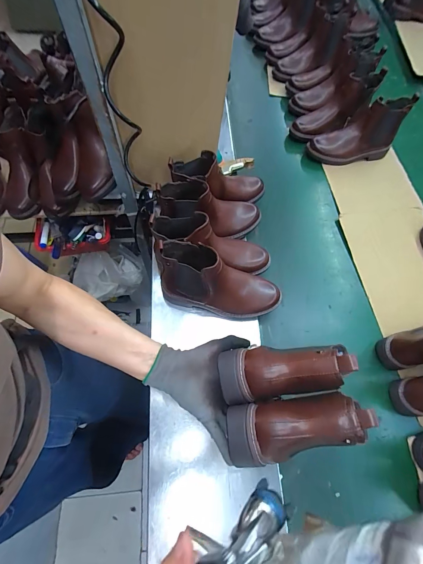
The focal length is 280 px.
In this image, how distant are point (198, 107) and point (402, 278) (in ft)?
2.22

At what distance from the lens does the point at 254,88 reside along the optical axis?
40.75 inches

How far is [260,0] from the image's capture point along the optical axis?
124.0cm

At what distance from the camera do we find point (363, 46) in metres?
0.88

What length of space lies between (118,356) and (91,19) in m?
0.48

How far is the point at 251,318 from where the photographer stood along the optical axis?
2.015 ft

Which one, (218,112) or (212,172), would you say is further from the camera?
(218,112)

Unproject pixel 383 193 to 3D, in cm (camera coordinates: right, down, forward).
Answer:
(49.1, -25.2, 80.5)

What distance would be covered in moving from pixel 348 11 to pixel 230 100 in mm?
494

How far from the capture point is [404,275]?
748mm

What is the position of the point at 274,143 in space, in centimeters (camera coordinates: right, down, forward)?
(21.5, -47.2, 95.9)

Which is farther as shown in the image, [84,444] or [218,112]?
[218,112]

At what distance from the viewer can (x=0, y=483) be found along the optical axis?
32.4 centimetres

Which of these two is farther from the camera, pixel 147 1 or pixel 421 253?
pixel 421 253

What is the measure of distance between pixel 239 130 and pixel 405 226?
0.64 metres

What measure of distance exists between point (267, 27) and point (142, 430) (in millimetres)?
1660

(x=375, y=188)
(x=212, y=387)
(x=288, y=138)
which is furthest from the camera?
(x=288, y=138)

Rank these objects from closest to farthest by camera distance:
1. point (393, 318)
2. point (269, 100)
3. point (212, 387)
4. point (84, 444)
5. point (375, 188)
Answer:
1. point (212, 387)
2. point (84, 444)
3. point (393, 318)
4. point (375, 188)
5. point (269, 100)

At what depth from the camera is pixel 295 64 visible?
3.562ft

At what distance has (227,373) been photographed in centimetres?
37.1

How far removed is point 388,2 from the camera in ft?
4.21

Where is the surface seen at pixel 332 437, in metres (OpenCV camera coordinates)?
(0.134, 0.171, 0.310)

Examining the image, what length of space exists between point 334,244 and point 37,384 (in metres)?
0.71
